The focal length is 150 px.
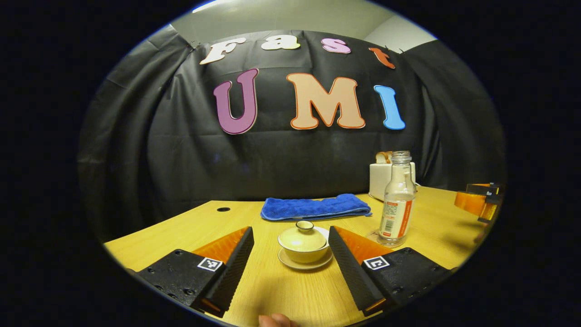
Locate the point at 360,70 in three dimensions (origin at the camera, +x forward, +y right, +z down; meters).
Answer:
(0.566, 0.391, -0.615)

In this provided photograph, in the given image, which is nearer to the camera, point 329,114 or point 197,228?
point 197,228

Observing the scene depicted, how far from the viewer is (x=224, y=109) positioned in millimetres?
570

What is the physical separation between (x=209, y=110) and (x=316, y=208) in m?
0.693

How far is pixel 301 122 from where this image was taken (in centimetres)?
57.3

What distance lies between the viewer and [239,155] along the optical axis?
1.991 feet

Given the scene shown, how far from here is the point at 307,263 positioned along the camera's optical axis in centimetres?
17.2

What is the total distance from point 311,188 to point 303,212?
259 millimetres

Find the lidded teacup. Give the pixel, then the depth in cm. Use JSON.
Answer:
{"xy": [303, 242], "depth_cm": 17.4}

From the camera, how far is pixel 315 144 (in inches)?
23.33

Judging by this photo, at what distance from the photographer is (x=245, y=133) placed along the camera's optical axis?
59.0cm

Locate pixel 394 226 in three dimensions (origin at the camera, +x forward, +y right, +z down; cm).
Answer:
(18.1, 17.8, 11.6)

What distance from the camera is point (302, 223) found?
203 millimetres

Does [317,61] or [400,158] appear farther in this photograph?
[317,61]

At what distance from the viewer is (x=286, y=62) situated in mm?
555

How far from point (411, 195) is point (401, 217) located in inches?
1.68

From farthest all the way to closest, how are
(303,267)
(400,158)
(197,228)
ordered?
(197,228) > (400,158) > (303,267)

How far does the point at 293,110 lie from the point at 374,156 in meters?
0.440
